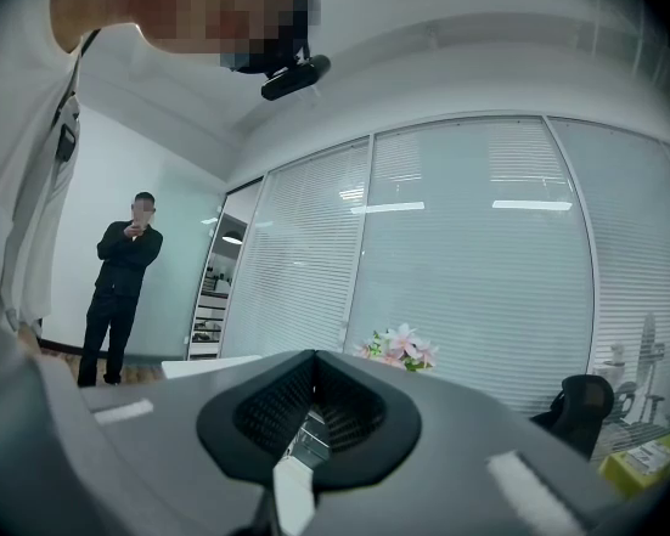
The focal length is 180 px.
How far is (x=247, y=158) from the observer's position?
202.9 cm

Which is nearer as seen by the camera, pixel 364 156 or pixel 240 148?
pixel 364 156

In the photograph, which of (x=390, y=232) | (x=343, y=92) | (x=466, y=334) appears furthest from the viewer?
(x=343, y=92)

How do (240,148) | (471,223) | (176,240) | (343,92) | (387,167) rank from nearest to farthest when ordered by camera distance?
(471,223) < (387,167) < (343,92) < (176,240) < (240,148)

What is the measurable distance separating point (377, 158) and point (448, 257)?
0.728m

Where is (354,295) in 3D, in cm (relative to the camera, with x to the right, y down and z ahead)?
(9.6, 13.6, 89.3)

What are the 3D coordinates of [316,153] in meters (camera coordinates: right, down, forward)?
(-0.131, -0.917, 1.318)

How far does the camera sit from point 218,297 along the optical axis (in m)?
2.390

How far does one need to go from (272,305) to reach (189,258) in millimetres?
1538

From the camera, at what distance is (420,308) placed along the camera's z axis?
73.3 centimetres

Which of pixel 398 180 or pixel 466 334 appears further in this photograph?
pixel 398 180

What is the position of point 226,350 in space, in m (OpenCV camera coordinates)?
(-0.896, 0.710, 1.317)

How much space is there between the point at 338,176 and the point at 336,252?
1.790 ft

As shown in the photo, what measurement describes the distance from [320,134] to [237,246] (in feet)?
8.048

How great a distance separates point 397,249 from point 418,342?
1.859 ft

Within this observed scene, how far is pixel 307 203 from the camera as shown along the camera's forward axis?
1.245m

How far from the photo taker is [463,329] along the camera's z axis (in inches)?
24.68

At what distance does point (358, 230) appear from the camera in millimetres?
975

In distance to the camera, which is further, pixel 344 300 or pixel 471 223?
pixel 344 300

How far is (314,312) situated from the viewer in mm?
993

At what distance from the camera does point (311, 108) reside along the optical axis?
1.565m

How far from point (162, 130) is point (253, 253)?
2152 mm

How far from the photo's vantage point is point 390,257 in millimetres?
851
